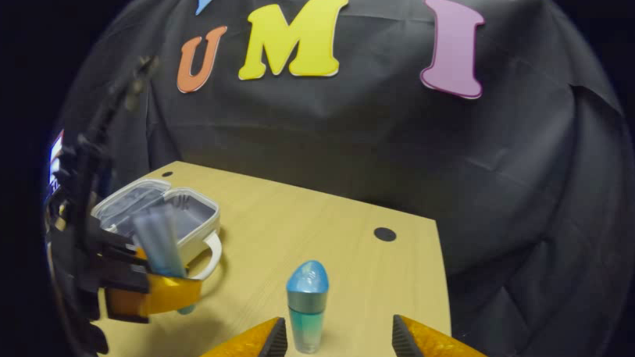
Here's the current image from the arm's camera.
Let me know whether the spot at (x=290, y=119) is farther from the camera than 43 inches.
nope
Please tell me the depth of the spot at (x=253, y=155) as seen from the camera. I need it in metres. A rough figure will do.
0.83 metres
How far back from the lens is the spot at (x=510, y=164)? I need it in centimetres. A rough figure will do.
56 centimetres
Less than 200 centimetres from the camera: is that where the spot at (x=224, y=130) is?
yep
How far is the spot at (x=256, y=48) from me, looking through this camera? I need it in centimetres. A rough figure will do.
70 centimetres
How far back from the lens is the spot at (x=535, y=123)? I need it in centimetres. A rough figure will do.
50 centimetres
